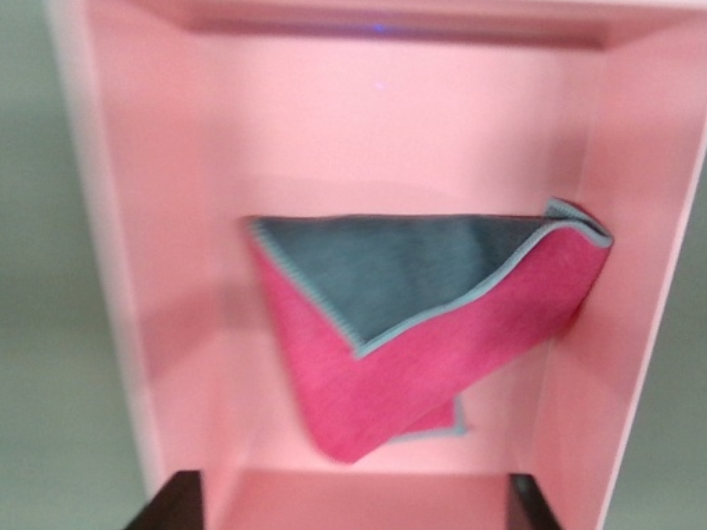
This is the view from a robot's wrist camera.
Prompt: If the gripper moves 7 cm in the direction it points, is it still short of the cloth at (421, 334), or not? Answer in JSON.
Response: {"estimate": true}

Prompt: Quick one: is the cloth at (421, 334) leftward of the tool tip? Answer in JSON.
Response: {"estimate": false}

